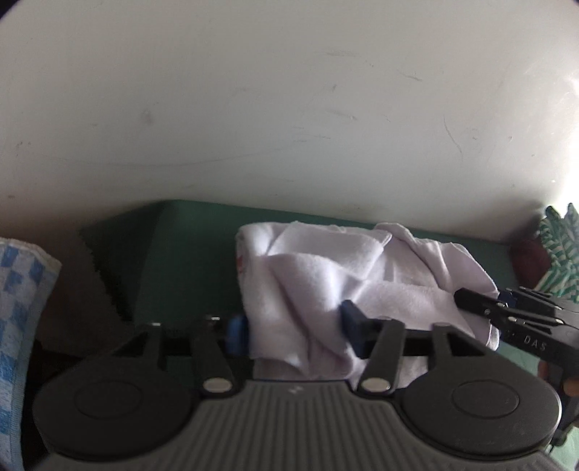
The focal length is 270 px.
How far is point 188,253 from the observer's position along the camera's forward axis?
237mm

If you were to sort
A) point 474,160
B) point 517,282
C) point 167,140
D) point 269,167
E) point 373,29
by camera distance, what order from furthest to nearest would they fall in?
1. point 517,282
2. point 474,160
3. point 269,167
4. point 167,140
5. point 373,29

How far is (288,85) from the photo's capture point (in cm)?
19.0

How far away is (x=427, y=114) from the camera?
22.8 centimetres

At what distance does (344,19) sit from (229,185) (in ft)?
0.598

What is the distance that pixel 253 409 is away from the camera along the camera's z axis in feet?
0.164

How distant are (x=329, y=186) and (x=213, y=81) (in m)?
0.156

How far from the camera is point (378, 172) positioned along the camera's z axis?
274 millimetres

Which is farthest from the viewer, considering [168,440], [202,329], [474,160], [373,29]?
[474,160]

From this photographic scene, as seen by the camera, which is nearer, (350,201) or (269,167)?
(269,167)

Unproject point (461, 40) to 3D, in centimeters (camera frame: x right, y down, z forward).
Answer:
(15.5, -19.0, 16.5)

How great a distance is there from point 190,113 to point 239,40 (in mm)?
71

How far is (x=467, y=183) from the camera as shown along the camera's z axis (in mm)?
312

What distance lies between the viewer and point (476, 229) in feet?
1.316

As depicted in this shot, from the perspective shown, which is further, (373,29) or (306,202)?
(306,202)

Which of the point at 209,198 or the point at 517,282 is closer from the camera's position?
the point at 209,198

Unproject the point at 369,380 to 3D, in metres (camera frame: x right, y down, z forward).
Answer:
(0.018, 0.036, 0.061)

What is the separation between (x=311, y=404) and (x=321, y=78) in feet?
0.713

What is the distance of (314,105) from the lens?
0.678 feet

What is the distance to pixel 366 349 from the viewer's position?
0.319 feet

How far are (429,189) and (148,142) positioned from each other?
315mm

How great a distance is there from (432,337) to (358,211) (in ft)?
0.794

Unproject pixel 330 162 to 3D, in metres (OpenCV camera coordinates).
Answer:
(0.031, -0.077, 0.253)
